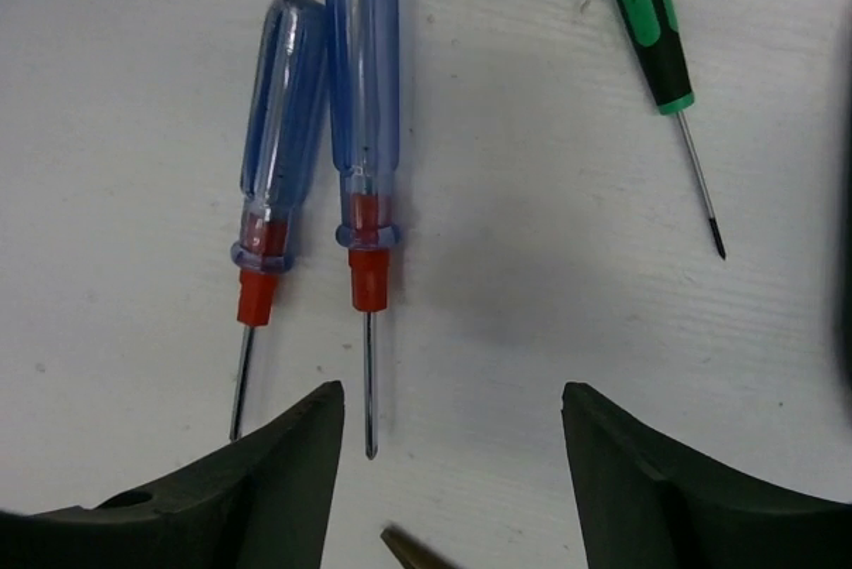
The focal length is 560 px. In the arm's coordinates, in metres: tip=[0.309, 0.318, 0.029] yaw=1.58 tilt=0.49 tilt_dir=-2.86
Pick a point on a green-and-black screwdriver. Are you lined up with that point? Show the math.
Green-and-black screwdriver: at (656, 41)
Spot straight below the gripper: (471, 330)
Gap right in the picture ≈ 0.050 m
Gap up in the picture ≈ 0.090 m
Picture right, in the arm's axes = (cos(yaw), sin(yaw)) = (cos(1.58), sin(1.58)) = (-0.009, 1.000)
Picture up, in the arm's axes = (-sin(yaw), cos(yaw)) = (-1.000, -0.009)
Move = gap right × picture right + gap up × picture up = 0.050 × (-0.009, 1.000) + 0.090 × (-1.000, -0.009) = (-0.090, 0.049) m
New position = tip + move = (0.309, 0.318) + (-0.090, 0.049) = (0.219, 0.367) m
Distance to move = √((-0.090)² + 0.049²) = 0.102 m
Lined up (within 0.02 m)? 0.102 ≥ 0.02, so no
